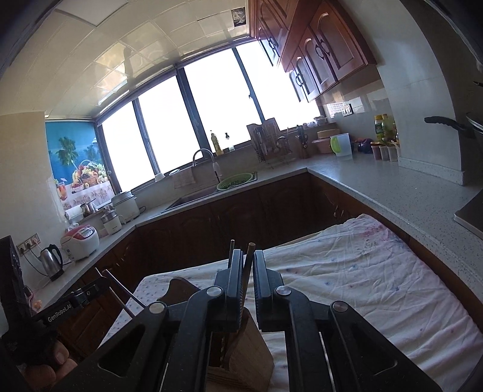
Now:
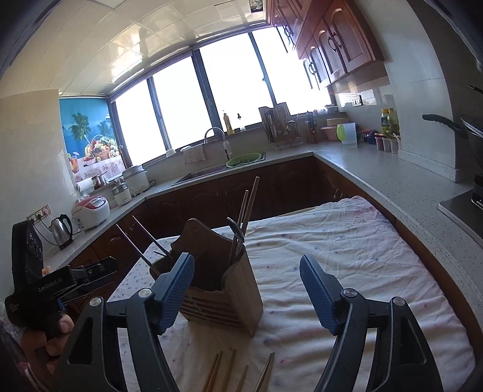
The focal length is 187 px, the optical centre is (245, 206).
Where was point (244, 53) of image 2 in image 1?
[228, 70]
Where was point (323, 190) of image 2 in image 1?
[320, 207]
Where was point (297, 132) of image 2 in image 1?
[288, 148]
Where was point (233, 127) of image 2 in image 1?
[222, 147]
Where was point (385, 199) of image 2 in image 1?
[397, 216]
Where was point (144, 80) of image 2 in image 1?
[129, 102]
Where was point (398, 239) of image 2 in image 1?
[416, 260]
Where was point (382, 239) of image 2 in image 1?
[399, 263]
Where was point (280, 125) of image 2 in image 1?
[270, 142]
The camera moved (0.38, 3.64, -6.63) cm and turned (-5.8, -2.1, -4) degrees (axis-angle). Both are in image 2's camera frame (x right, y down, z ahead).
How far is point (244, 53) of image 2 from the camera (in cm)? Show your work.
In image 1: (228, 70)
Lens distortion: too large to triangulate
Depth by eye ~ 152.7 cm
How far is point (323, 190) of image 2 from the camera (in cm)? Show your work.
In image 1: (320, 207)
Lens distortion: too large to triangulate
Depth by eye ~ 112.8 cm
